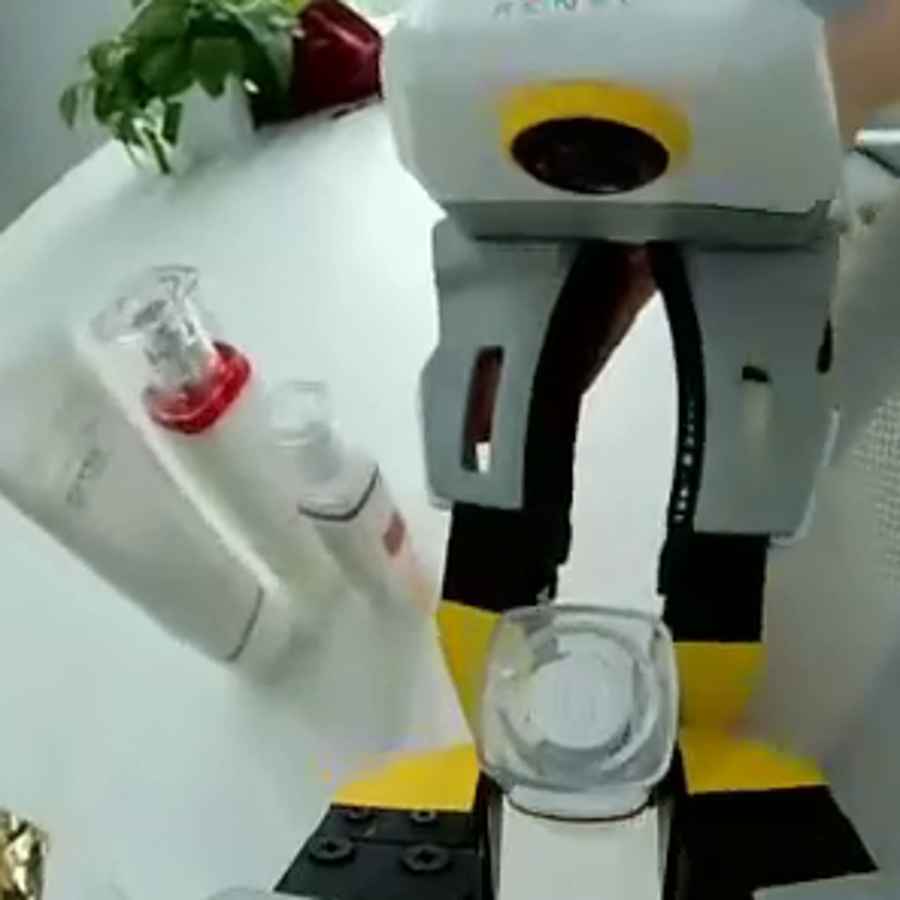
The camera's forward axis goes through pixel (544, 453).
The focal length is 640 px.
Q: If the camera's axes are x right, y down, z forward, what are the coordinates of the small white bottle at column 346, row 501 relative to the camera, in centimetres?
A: -6.7, 2.1, 21.8
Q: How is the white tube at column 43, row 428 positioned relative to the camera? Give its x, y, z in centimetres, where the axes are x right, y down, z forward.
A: -14.8, -0.4, 15.1
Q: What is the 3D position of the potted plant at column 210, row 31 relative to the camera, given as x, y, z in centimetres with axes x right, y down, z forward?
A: -42.7, -53.5, 63.2
